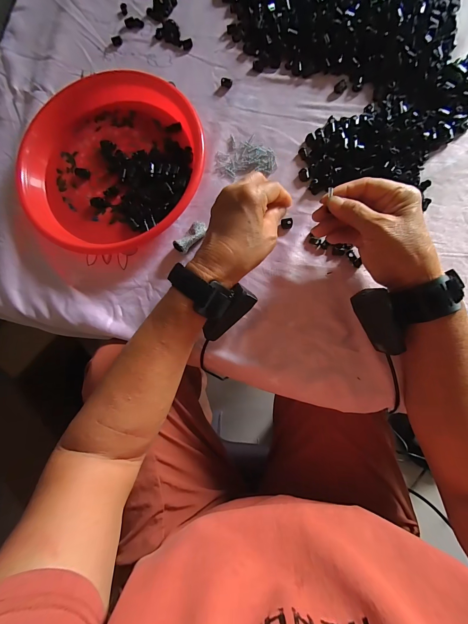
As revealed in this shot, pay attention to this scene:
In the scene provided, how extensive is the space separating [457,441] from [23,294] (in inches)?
20.73

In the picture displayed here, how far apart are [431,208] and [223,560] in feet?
1.405

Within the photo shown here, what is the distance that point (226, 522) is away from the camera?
0.889ft

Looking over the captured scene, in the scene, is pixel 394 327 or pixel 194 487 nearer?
pixel 394 327

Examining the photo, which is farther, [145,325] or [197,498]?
[197,498]

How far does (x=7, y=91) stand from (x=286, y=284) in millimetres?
524

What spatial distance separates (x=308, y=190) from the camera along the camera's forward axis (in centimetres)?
35.5

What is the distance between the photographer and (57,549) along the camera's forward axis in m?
0.181

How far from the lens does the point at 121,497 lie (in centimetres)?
24.9

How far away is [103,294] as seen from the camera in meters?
0.365

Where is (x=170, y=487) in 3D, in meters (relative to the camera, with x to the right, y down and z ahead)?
(-0.077, 0.213, 0.335)

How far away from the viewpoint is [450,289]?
25.1 centimetres

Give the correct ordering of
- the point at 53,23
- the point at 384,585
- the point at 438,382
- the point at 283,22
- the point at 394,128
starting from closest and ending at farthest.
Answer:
the point at 384,585, the point at 438,382, the point at 394,128, the point at 283,22, the point at 53,23

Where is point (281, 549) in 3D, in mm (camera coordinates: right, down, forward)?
(42, 210, 243)

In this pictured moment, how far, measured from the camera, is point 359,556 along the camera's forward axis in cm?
22.2

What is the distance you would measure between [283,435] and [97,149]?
483 mm

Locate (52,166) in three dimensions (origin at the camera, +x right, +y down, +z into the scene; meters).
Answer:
(-0.260, -0.209, 0.394)

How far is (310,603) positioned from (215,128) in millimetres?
508

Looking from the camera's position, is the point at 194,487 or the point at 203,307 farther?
the point at 194,487

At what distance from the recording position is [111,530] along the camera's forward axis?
22.3 cm

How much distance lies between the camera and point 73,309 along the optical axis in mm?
358

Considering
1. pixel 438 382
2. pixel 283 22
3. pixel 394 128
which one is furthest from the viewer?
pixel 283 22

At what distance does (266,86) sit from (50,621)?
0.554 m
